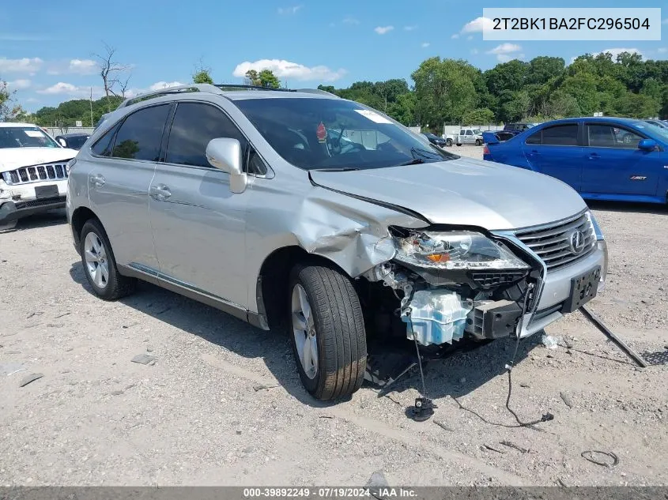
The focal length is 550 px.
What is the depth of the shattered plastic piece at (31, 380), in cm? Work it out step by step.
Opposite edges: (19, 385), (43, 373)
Real size ≈ 18.9 cm
Size in the image = sqrt((43 - 19)^2 + (385 - 373)^2) = 27 px
Depth = focal length * real size / size in the image = 550 * 18.9 / 27 = 385.0 cm
